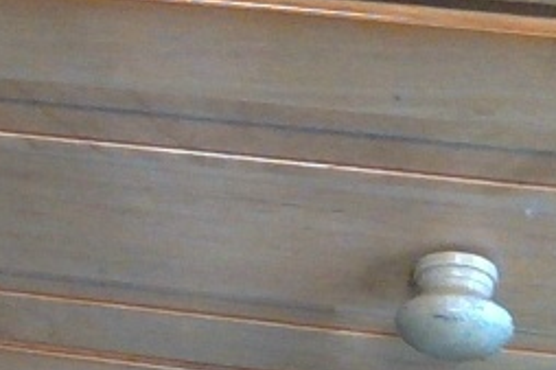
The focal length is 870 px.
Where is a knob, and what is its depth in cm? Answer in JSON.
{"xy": [452, 320], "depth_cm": 18.0}
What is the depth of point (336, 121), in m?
0.164
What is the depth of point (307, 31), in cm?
14.8
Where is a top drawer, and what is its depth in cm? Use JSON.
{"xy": [200, 174], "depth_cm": 18.4}
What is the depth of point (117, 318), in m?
0.242
